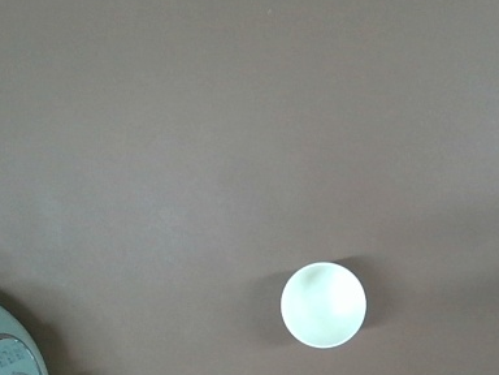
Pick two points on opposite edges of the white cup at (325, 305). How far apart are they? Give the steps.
Real size: about 7.8 cm
Edges: (281, 305), (365, 305)
Size in the image = 365 - 281 = 84 px
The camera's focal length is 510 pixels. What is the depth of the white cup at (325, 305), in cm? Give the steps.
Depth = focal length * real size / size in the image = 510 * 7.8 / 84 = 47.4 cm
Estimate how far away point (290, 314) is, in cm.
47.1
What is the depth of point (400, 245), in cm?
53.0
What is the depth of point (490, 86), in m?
0.513
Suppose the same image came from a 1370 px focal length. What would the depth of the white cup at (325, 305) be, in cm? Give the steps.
Depth = focal length * real size / size in the image = 1370 * 7.8 / 84 = 127.2 cm
